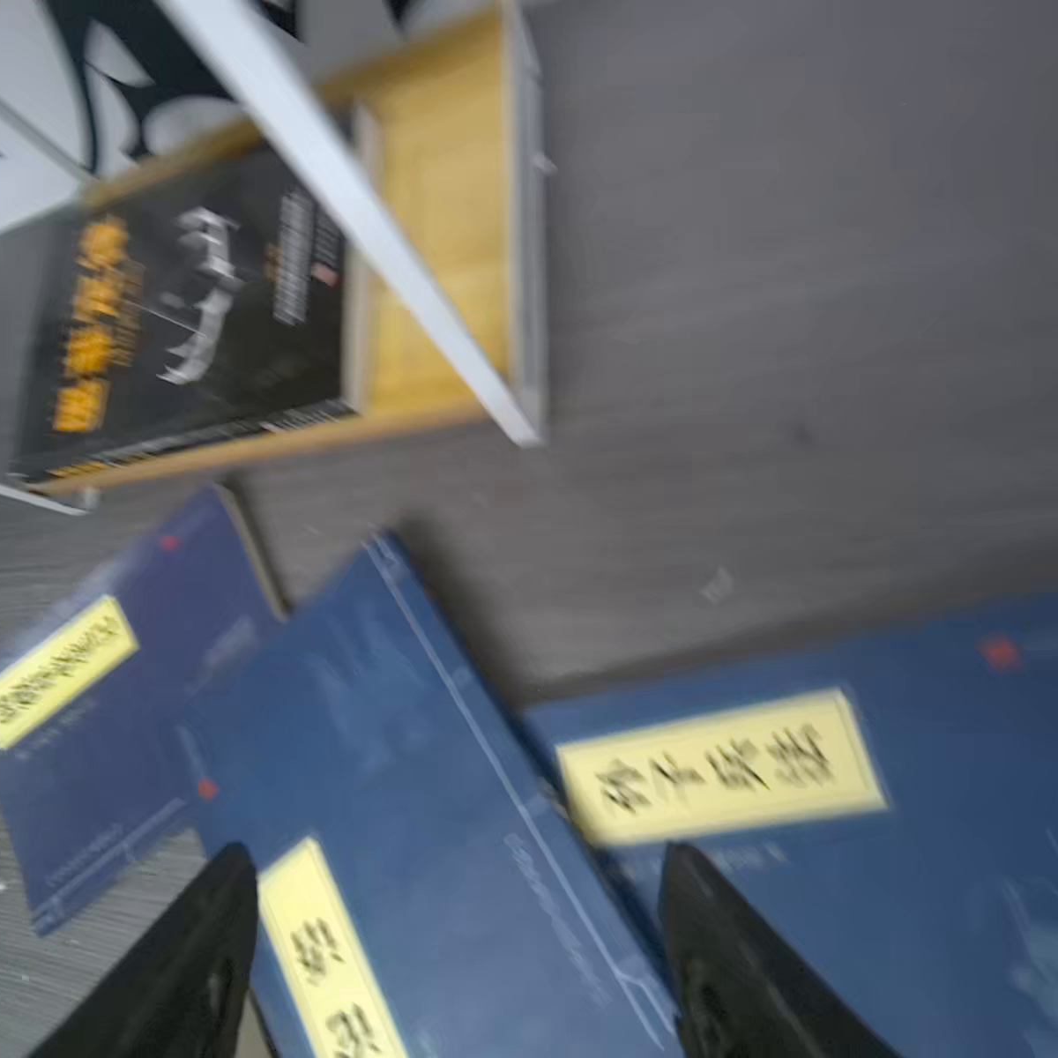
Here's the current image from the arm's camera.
Prompt: Suppose the outermost navy book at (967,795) gets nudged to the right in the picture; would it end up more centred?
Response: no

Prompt: If you stood in front of the camera facing into its lens, which hand would be on the side of the outermost navy book: left or right?
Response: left

